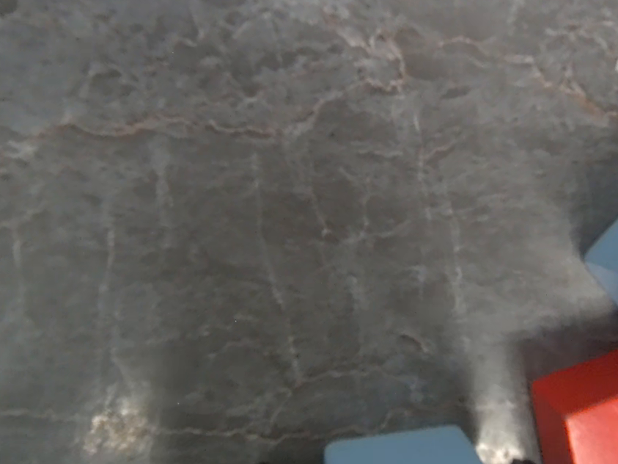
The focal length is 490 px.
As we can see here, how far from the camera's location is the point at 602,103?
0.09 metres

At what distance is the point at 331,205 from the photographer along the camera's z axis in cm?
9.6

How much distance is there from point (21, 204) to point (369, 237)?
0.06 meters

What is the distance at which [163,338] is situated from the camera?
99 mm

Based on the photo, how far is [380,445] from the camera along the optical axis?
0.314 ft

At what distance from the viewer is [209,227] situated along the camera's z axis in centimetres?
9.6

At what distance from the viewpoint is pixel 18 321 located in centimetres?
9.8

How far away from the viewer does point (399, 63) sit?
92 millimetres

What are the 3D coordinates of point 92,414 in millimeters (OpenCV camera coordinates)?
(-38, 30, 101)

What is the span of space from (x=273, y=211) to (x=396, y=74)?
0.113 feet

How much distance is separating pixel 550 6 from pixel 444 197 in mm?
43

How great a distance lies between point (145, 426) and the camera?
0.10 meters

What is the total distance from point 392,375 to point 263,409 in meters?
0.03

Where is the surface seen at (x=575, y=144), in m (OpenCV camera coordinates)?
(0.057, -0.017, 0.096)

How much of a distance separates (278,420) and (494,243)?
0.06 metres

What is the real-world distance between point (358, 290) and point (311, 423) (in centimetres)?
2.6

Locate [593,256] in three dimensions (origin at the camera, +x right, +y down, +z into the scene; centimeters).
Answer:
(6.0, 0.5, 9.6)

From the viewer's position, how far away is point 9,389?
0.10 m
